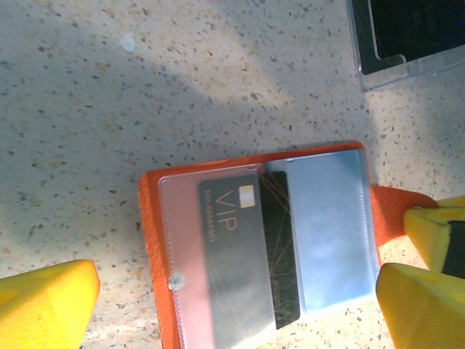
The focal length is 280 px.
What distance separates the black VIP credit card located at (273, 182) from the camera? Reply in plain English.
The camera is separated from the black VIP credit card located at (273, 182) by 15.6 centimeters.

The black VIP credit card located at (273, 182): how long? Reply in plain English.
The span of the black VIP credit card located at (273, 182) along its longest direction is 8.6 centimeters.

